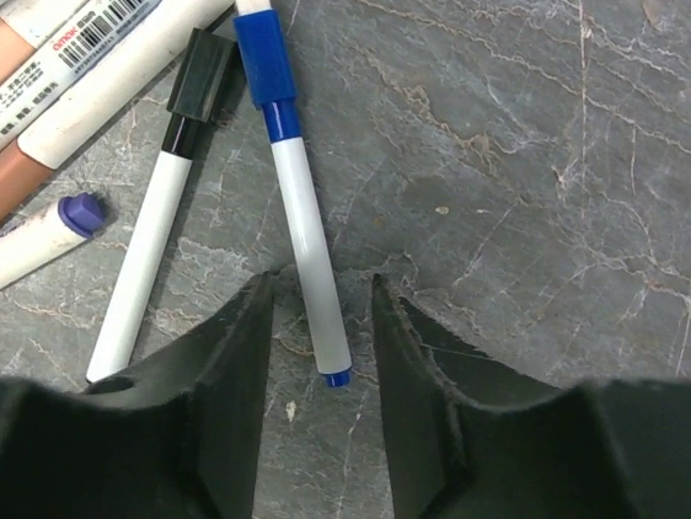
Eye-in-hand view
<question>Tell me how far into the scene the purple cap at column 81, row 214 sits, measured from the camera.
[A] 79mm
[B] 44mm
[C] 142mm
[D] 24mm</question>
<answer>C</answer>
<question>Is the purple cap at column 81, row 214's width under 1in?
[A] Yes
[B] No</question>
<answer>A</answer>
